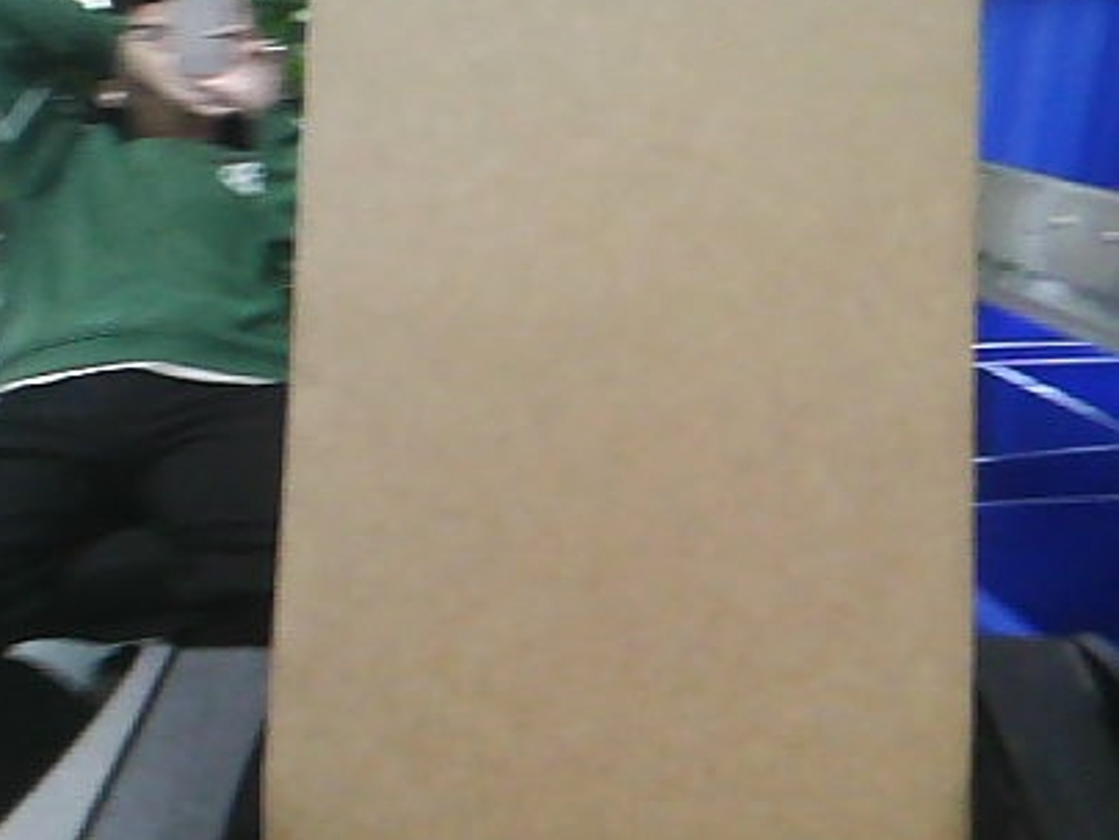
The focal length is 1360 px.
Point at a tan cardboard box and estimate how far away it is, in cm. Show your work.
Pixel: (634, 294)
Edges: (295, 399), (972, 407)
Span in pixels = sqrt((972 - 295)^2 + (407 - 399)^2) = 677 px
Actual span: about 4.5 cm
Distance from the camera = focal length * actual span / span in pixels = 1360 * 4.5 / 677 = 9.0 cm
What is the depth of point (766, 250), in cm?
9.1
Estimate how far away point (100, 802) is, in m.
0.09
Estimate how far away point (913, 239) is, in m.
0.09
